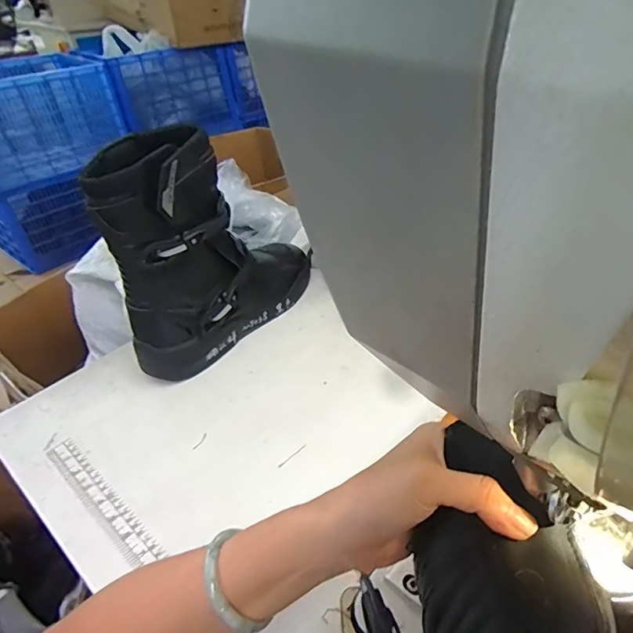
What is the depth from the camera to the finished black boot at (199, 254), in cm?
57.7
